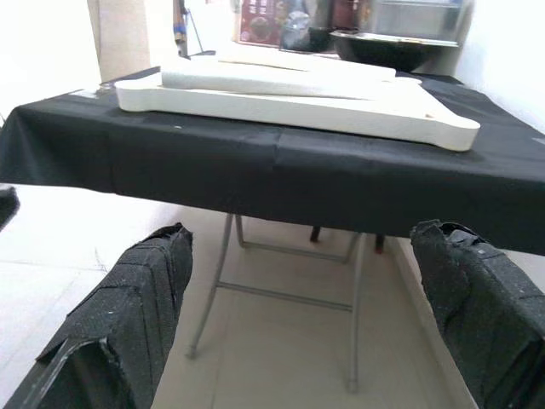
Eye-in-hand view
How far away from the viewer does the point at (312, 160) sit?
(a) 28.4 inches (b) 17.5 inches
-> b
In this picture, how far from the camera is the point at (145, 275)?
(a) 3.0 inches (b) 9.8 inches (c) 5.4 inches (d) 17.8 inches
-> a
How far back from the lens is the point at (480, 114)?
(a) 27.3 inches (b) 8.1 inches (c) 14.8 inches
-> a
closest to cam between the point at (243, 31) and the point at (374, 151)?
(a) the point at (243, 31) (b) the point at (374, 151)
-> b
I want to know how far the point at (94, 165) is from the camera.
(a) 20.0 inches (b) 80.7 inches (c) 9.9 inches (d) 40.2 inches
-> a
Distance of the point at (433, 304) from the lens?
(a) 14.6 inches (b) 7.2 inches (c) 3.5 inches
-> c
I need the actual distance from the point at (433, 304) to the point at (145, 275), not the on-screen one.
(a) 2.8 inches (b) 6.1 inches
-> a
